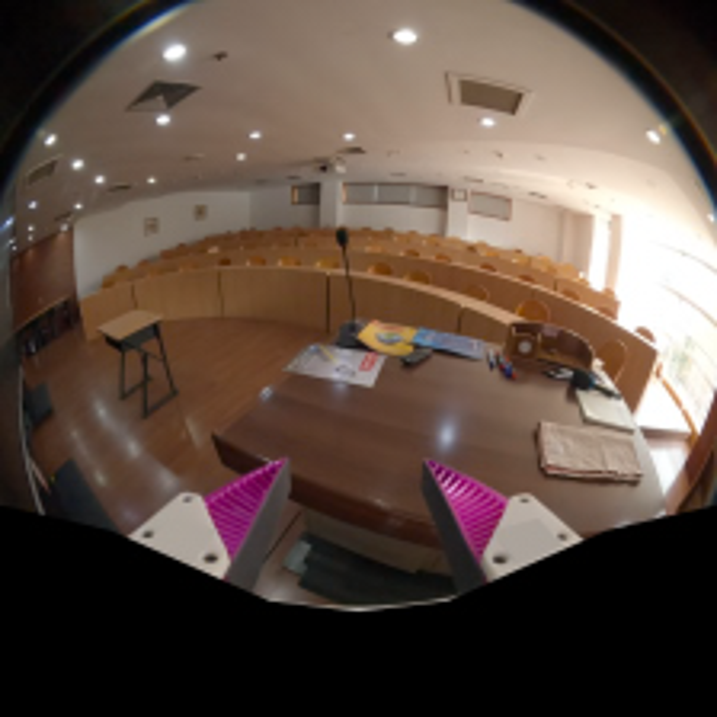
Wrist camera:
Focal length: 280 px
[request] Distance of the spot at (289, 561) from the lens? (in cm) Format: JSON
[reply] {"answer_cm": 109.6}
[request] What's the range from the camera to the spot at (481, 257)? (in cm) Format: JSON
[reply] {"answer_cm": 404.9}
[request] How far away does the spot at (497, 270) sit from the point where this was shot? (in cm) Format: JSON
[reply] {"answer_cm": 385.2}
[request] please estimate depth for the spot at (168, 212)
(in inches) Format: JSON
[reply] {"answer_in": 192.6}
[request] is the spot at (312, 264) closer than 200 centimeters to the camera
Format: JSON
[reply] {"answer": false}
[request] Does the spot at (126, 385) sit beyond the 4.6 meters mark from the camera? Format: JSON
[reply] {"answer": false}
